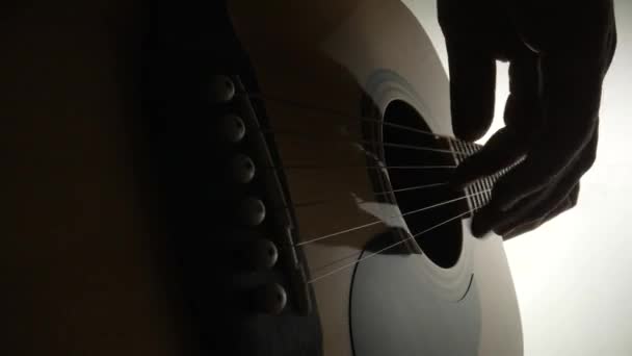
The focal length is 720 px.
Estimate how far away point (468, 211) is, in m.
0.421
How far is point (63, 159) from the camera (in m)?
0.212
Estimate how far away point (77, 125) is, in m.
0.216
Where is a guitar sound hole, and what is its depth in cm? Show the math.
Position in the image: (418, 176)
Edges: (395, 101), (449, 265)
Size in the image = sqrt((449 - 395)^2 + (265 - 101)^2) = 173 px
Physical size ≈ 9.8 cm
Distance = focal length * physical size / size in the image = 720 * 9.8 / 173 = 40.8 cm
